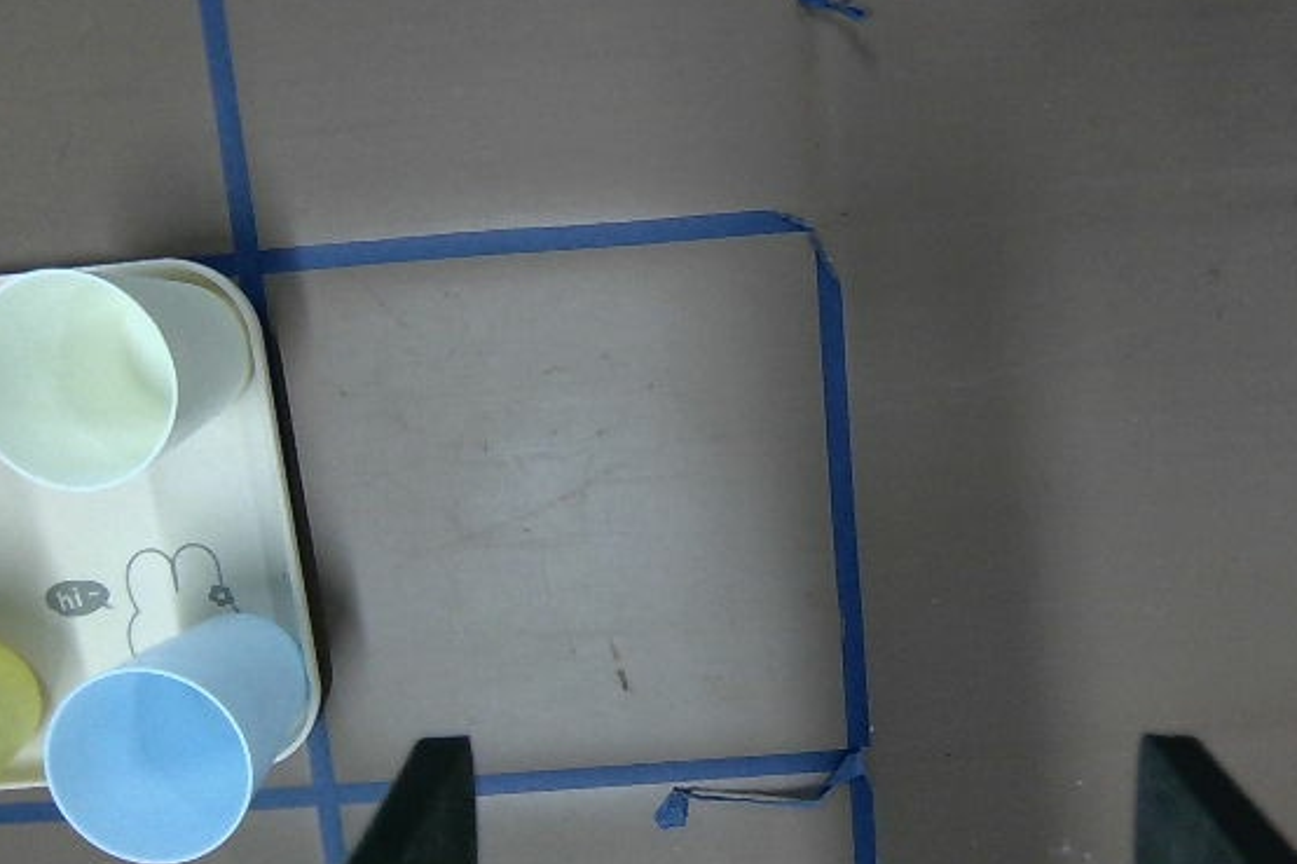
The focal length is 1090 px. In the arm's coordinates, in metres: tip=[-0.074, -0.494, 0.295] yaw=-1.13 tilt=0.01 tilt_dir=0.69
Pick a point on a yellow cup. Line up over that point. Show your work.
Yellow cup: pixel (10, 703)
Spot straight below the gripper: (768, 431)
Gap right in the picture ≈ -0.306 m
Gap up in the picture ≈ -0.098 m
Picture right, in the arm's axes = (cos(yaw), sin(yaw)) = (cos(-1.13), sin(-1.13)) = (0.427, -0.904)
Picture up, in the arm's axes = (-sin(yaw), cos(yaw)) = (0.904, 0.427)
Move = gap right * picture right + gap up * picture up = -0.306 * (0.427, -0.904) + (-0.098) * (0.904, 0.427) = (-0.219, 0.235) m
Goal = tip + move = (-0.074, -0.494) + (-0.219, 0.235) = (-0.293, -0.259) m
Distance to move = sqrt((-0.219)^2 + 0.235^2) = 0.321 m
Lined up before moving (within 0.02 m)? 0.321 >= 0.02, so no
